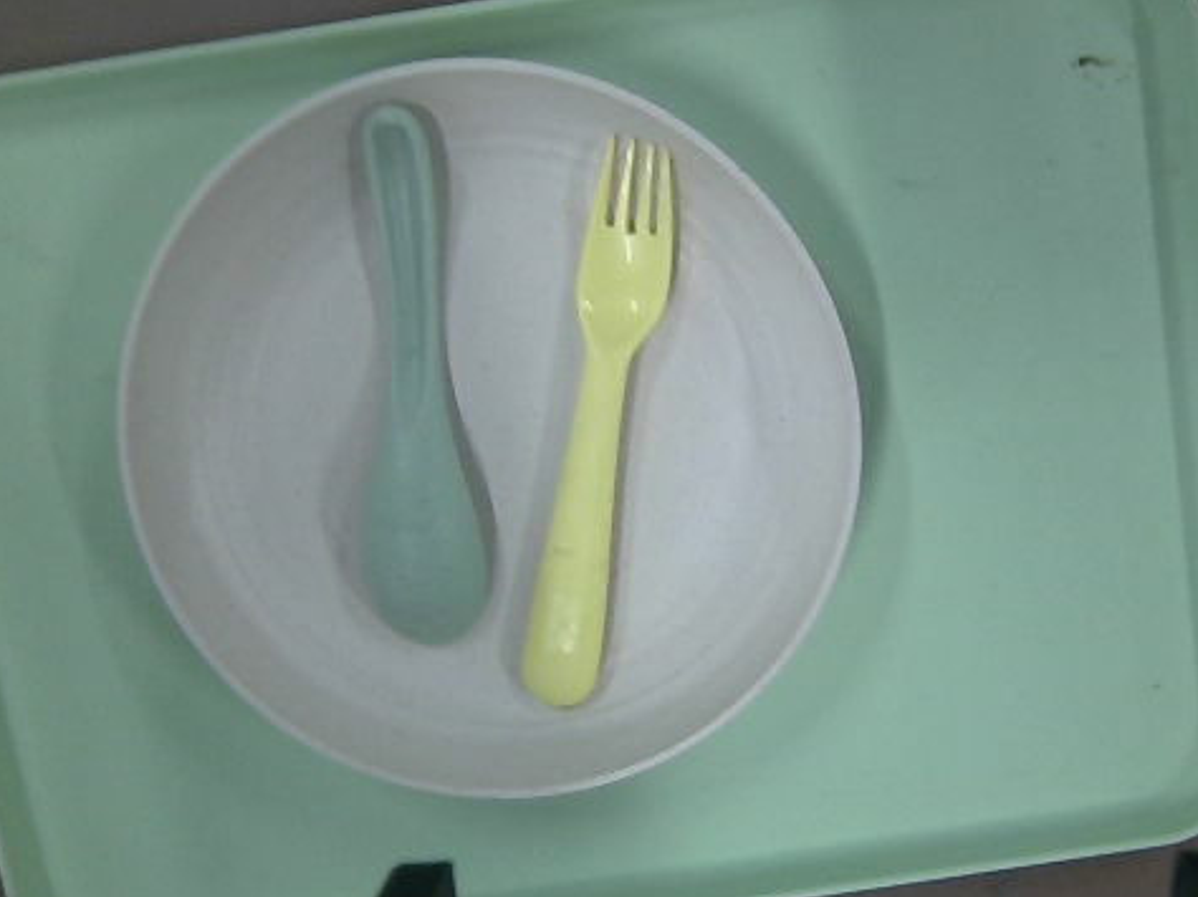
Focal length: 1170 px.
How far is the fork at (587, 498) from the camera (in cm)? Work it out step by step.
Actual size ~ 15.8 cm
Edges: (553, 703), (646, 145)
Apparent size = sqrt((646 - 553)**2 + (703 - 145)**2) = 566 px
Depth = focal length * actual size / apparent size = 1170 * 15.8 / 566 = 32.7 cm
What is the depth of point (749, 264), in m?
0.321
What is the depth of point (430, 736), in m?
0.346
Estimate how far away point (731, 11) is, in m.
0.320
